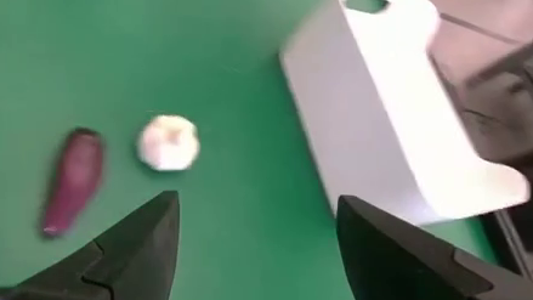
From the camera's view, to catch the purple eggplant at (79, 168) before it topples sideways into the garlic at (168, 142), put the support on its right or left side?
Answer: right
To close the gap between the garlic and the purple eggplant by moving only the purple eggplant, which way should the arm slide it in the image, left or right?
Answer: right
